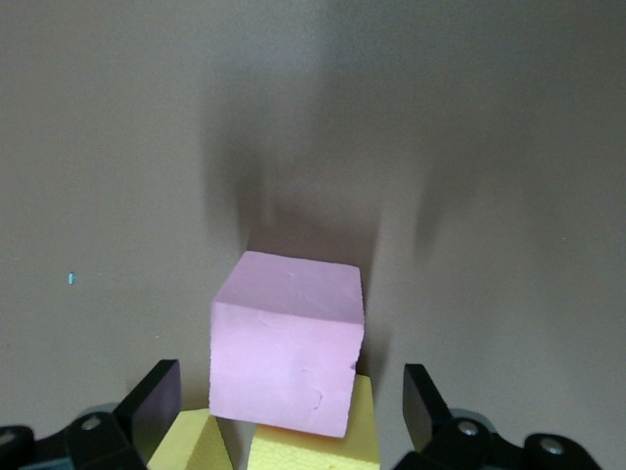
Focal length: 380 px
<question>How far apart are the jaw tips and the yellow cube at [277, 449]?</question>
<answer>3.6cm.</answer>
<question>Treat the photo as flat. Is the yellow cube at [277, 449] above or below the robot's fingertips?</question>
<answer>Below.</answer>
